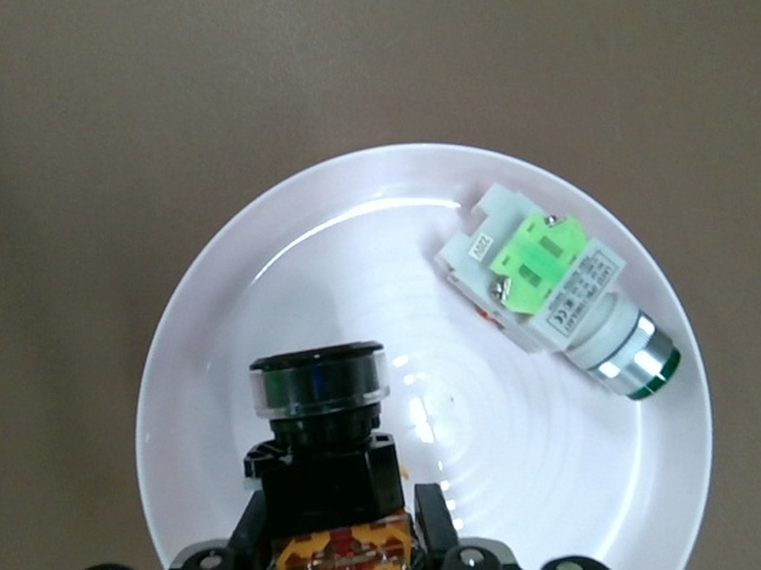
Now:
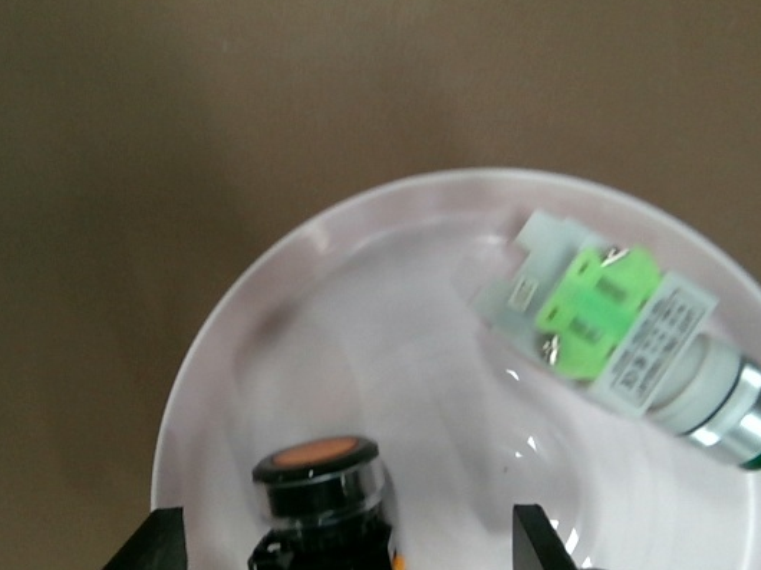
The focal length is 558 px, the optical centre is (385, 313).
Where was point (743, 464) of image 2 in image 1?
[634, 393]
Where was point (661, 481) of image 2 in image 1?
[573, 412]
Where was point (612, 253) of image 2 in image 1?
[551, 220]
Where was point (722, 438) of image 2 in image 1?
[621, 371]
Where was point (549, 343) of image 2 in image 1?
[500, 286]
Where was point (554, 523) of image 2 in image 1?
[489, 444]
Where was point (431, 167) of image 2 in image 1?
[406, 141]
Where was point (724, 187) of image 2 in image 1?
[631, 185]
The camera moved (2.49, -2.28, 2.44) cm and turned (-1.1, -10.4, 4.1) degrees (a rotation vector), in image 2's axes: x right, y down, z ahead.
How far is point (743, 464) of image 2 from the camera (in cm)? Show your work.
Match in image 1: (634, 393)
Lens distortion: small
Without the rotation = (634, 393) rotated by (1.1, 10.4, -4.1) degrees = (772, 366)
Parallax in y = 366 - 464 = -98 px
Pixels from centre = 366 - 313 = 53 px
Depth = (focal length * move down - pixels from centre * move ahead) / parallax = (558 * (-2.28) - 53 * 2.44) / (-98) = (-1272.24 - 129.32) / (-98) = -1401.56 / (-98) = 14.3 cm
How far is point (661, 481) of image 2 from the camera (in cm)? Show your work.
Match in image 1: (573, 412)
Lens distortion: small
Without the rotation = (573, 412) rotated by (1.1, 10.4, -4.1) degrees = (701, 390)
Parallax in y = 390 - 481 = -91 px
Pixels from centre = 390 - 313 = 77 px
Depth = (focal length * move down - pixels from centre * move ahead) / parallax = (558 * (-2.28) - 77 * 2.44) / (-91) = (-1272.24 - 187.88) / (-91) = -1460.12 / (-91) = 16.0 cm
